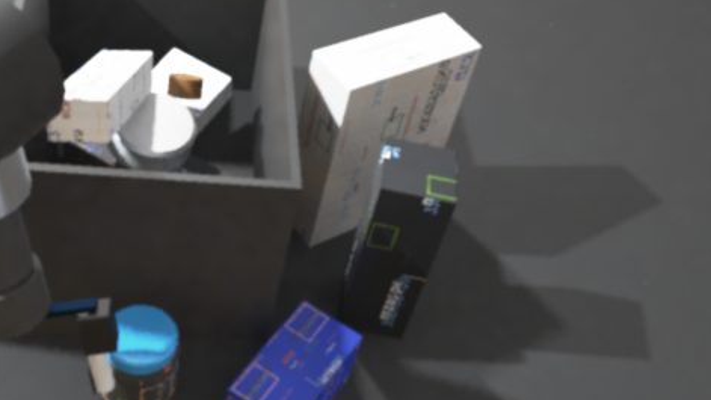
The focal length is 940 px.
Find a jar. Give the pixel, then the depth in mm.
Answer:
(141, 372), 754 mm

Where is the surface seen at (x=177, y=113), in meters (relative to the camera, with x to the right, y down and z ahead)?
(-0.176, -0.085, 0.921)

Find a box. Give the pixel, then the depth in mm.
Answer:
(289, 384), 818 mm

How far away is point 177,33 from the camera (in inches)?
43.14

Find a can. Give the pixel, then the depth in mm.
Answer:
(154, 135), 895 mm

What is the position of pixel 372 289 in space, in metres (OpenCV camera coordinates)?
(0.016, 0.085, 0.907)

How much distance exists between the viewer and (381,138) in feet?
3.123

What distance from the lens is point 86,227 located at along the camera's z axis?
0.779m

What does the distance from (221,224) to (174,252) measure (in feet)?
0.182

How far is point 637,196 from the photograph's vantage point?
3.890 ft

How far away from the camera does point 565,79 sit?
132.7cm

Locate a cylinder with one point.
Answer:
(184,86)

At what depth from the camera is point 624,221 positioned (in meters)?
1.150

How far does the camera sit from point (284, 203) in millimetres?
780

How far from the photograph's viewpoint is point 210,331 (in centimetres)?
90.4
